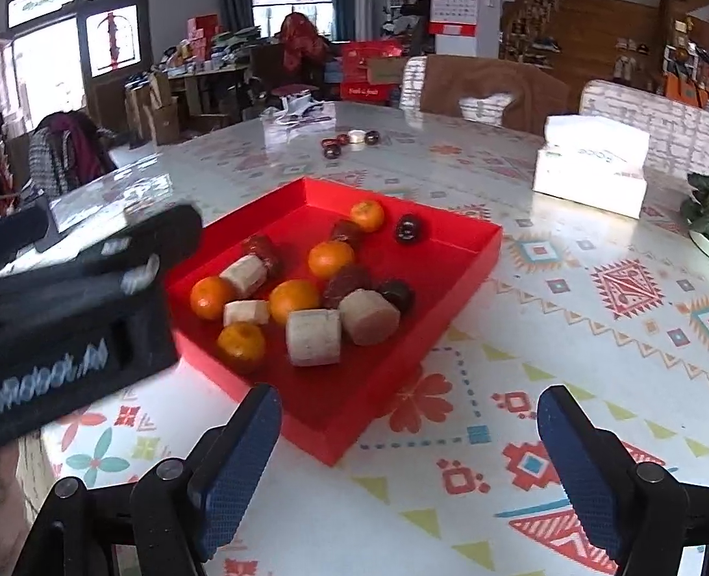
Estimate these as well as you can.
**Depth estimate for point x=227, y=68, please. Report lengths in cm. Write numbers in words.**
three hundred twenty-five centimetres

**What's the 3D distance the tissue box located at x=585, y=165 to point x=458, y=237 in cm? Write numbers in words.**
twenty-one centimetres

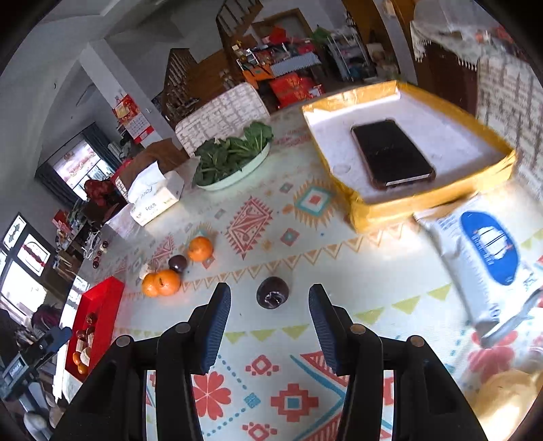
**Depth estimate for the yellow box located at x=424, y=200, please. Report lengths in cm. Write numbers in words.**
fourteen centimetres

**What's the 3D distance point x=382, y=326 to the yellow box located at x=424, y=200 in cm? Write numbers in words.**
eleven centimetres

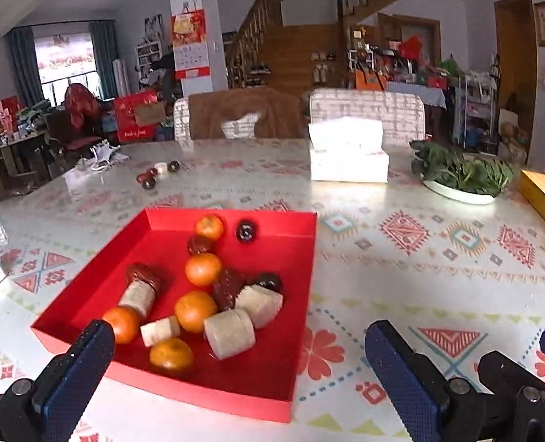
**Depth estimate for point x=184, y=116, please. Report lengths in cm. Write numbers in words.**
one hundred four centimetres

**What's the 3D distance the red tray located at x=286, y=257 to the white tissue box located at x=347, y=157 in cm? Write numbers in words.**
twenty-four centimetres

